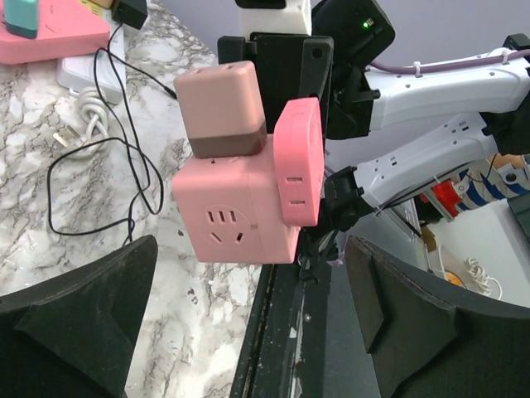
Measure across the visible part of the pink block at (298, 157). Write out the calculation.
True span ≈ 6.9 cm
Opposite edges: (295, 99), (303, 225)
Span in the image = √((303 − 295)² + (225 − 99)²) = 126 px
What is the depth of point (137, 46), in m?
0.551
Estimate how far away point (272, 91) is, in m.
0.275
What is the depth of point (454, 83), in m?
0.362
